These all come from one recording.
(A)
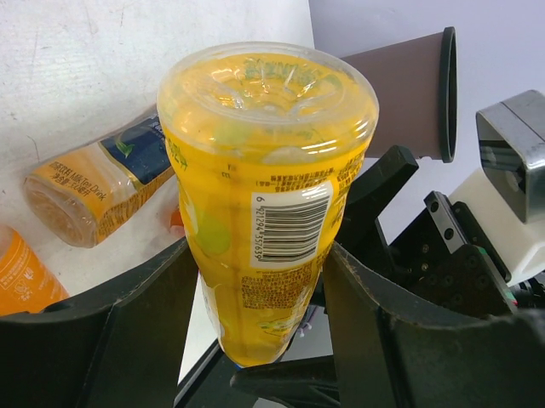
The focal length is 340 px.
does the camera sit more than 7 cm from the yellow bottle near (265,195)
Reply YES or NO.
YES
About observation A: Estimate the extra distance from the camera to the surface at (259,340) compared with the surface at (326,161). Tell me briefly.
Looks like 6.9 cm.
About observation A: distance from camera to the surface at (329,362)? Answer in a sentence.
Its depth is about 14.7 cm.
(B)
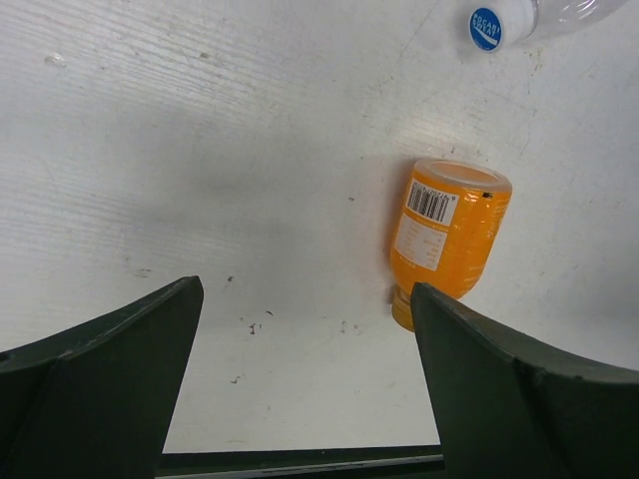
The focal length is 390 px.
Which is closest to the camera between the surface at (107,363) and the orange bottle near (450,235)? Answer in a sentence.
The surface at (107,363) is nearer the lens.
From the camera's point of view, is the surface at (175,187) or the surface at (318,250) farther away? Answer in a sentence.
The surface at (318,250) is farther.
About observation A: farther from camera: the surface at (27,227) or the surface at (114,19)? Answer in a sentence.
The surface at (114,19) is further away.
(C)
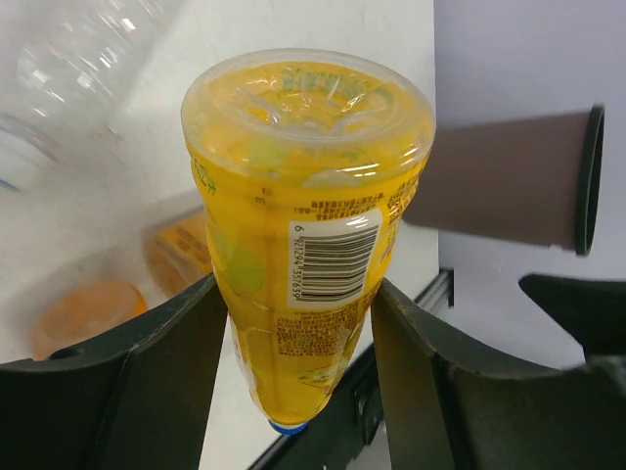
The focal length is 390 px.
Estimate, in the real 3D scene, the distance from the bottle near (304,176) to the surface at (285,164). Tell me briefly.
0.5 cm
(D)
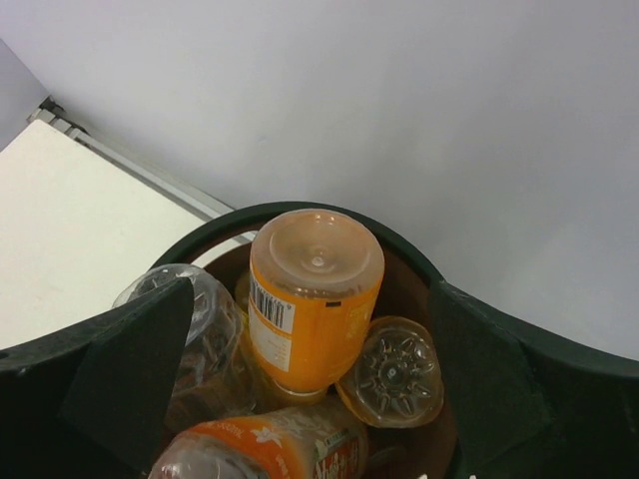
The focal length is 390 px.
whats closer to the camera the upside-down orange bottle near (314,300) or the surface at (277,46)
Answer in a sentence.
The upside-down orange bottle near (314,300) is nearer the lens.
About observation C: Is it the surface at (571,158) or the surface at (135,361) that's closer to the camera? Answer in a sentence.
The surface at (135,361) is closest.
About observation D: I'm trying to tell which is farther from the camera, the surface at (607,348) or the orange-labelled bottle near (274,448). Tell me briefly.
the surface at (607,348)
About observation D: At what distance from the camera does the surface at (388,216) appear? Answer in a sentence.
The surface at (388,216) sits about 35.9 cm away.
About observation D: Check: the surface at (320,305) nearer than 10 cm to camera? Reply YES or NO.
NO
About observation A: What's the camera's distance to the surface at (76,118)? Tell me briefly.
Depth: 27.0 cm.
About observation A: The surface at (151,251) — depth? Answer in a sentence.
It's 34.0 cm away.
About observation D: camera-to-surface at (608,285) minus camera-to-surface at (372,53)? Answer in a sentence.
It's 6.8 cm farther away.
